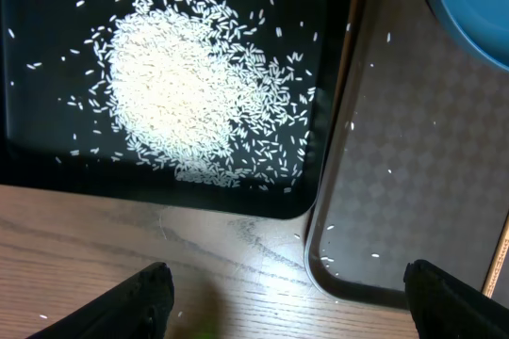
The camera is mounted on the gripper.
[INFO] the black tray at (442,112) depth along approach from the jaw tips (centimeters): 18.3
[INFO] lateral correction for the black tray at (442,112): right
